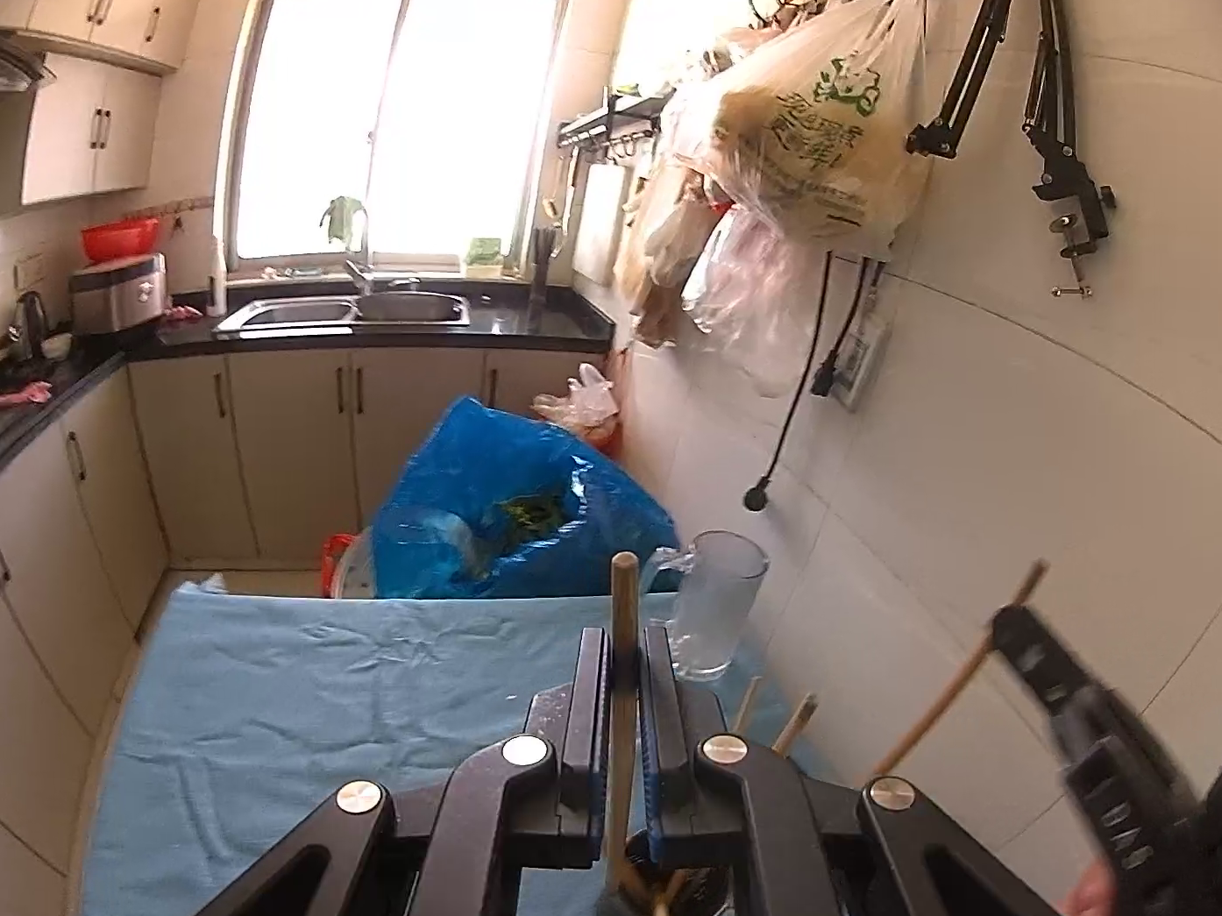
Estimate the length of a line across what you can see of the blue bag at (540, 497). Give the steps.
True size ≈ 41.5 cm
Edge pixels: (384, 499), (653, 497)
Size in the image = √((653 - 384)² + (499 - 497)²) = 269 px
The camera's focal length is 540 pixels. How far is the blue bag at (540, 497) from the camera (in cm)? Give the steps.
Distance = focal length × true size / size in the image = 540 × 41.5 / 269 = 83.3 cm
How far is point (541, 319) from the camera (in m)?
1.521
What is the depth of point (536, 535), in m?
0.888
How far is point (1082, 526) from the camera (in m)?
0.324
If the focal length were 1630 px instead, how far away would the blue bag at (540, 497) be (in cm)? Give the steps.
Distance = focal length × true size / size in the image = 1630 × 41.5 / 269 = 251.5 cm
